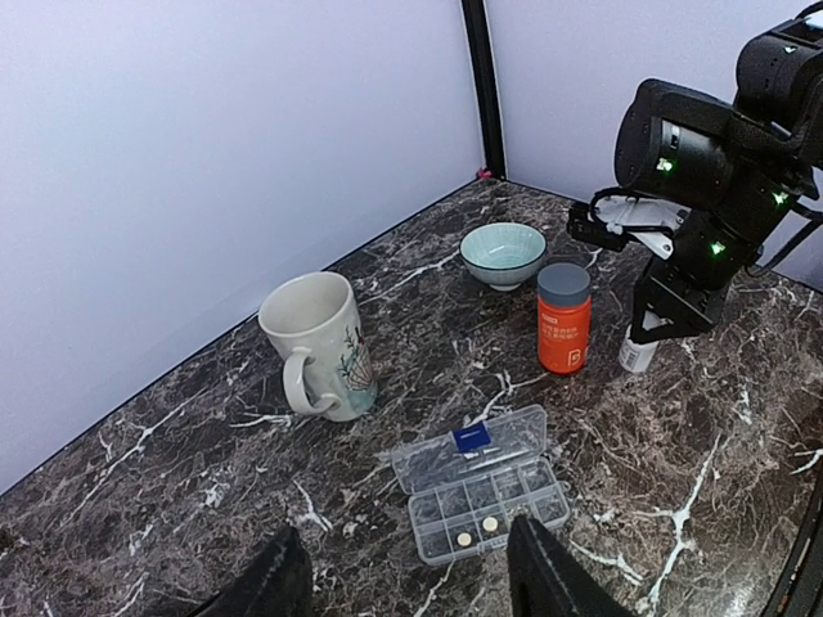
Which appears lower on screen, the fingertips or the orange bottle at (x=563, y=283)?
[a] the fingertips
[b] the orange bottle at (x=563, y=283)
[a]
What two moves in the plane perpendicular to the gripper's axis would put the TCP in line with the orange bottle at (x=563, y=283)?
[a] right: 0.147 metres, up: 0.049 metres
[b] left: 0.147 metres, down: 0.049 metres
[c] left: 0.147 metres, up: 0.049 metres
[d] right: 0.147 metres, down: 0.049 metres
[d]
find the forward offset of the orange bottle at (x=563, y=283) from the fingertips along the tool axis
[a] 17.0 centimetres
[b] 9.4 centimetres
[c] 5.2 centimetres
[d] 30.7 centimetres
[d]
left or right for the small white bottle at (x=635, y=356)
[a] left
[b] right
[b]
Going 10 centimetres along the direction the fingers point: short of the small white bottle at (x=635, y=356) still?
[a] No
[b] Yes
[b]
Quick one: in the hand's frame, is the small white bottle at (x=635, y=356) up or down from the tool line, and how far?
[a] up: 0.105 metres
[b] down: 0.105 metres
[b]
